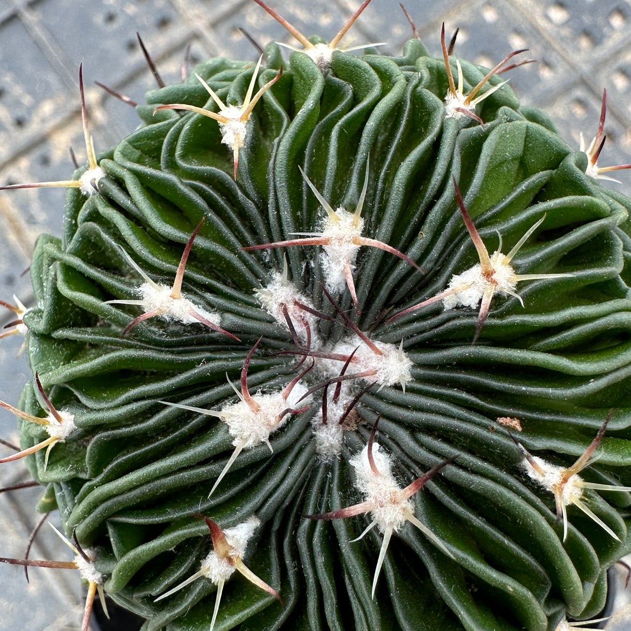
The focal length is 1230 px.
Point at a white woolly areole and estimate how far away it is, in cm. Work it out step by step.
Pixel: (381, 489)
Opposite edges: (363, 448), (397, 528)
Size in pixels = sqrt((397 - 363)^2 + (528 - 448)^2) = 87 px
Real size ≈ 1.0 cm
Depth = focal length * real size / size in pixels = 1230 * 1.0 / 87 = 14.1 cm
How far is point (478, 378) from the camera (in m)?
0.15
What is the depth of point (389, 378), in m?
0.15
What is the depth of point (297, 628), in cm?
15.5
